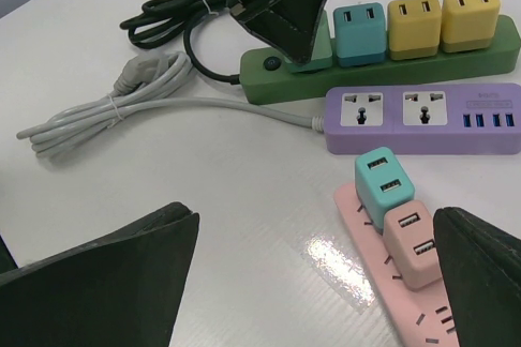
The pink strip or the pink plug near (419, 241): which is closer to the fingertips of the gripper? the pink plug
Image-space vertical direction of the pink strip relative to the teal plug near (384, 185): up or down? down
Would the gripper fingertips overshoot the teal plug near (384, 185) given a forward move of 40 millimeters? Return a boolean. false
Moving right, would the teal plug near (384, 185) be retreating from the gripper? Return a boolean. true
